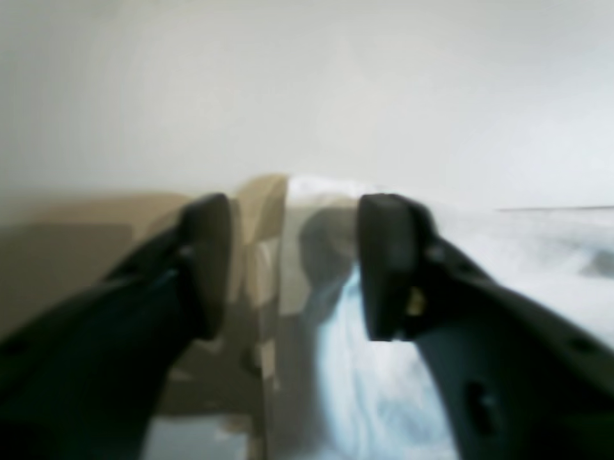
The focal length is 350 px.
Q: I need to know which of the spot at pixel (351,289) and the spot at pixel (199,418) is farther from the camera.
A: the spot at pixel (351,289)
B: the spot at pixel (199,418)
A: B
Q: Judge whether the spot at pixel (490,367) lies more than 0.15 metres away from the camera.
A: Yes
B: No
A: B
Q: Report the depth value at the spot at pixel (487,149).
A: 0.14 metres
B: 0.26 metres
A: A
Q: Can you tell how far the spot at pixel (271,170) is from the camera?
A: 0.09 metres
B: 0.13 metres
C: 0.19 metres
D: 0.06 metres
A: B
Q: Judging by depth only, is the spot at pixel (461,404) nearer to the viewer than the spot at pixel (321,346)?
A: Yes
B: No
A: A
